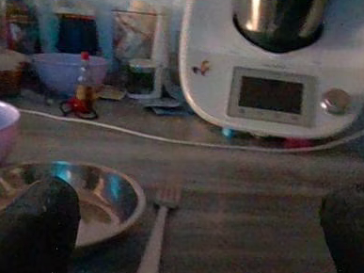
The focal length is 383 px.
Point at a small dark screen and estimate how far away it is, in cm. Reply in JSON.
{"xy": [269, 95], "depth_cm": 54.5}
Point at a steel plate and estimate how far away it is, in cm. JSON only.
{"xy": [101, 216], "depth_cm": 29.7}
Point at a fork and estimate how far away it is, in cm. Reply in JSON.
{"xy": [149, 262], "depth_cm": 25.5}
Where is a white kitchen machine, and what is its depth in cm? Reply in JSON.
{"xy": [293, 60], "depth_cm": 56.0}
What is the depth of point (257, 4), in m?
0.556
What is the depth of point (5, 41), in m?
0.673
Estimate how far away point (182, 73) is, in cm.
56.8
